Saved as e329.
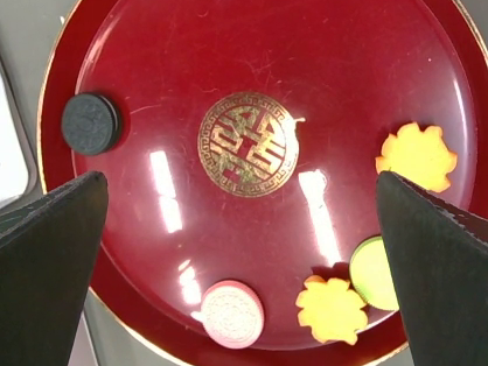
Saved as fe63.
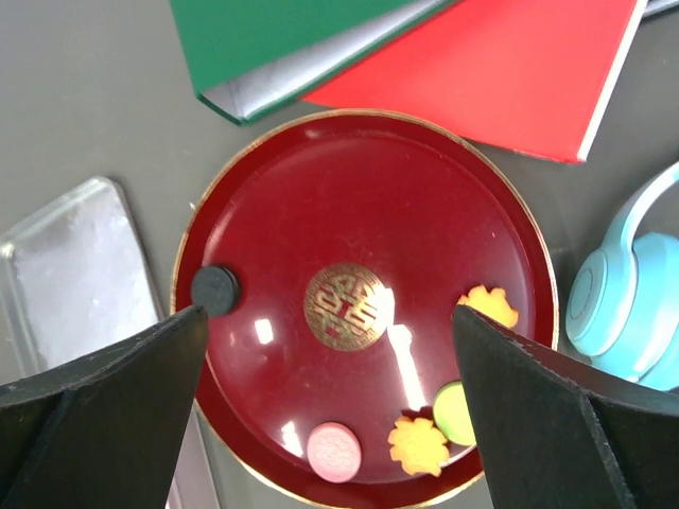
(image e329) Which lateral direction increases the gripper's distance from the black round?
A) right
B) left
A
